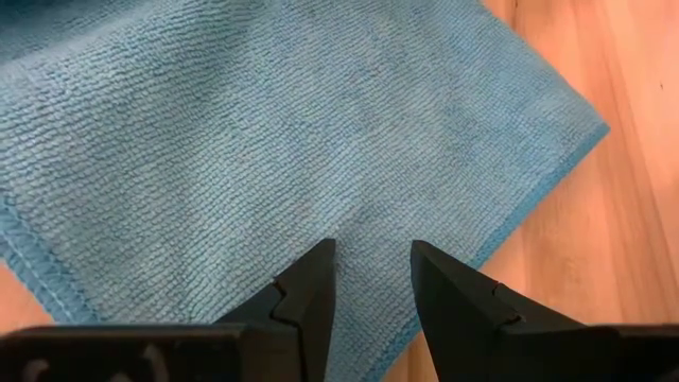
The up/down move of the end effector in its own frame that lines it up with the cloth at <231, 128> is 4 cm up.
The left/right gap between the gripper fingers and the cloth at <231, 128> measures 5 cm left.
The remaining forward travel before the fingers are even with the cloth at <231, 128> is 2 cm.
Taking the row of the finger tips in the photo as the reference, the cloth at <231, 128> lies above it.
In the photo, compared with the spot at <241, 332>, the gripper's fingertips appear higher.
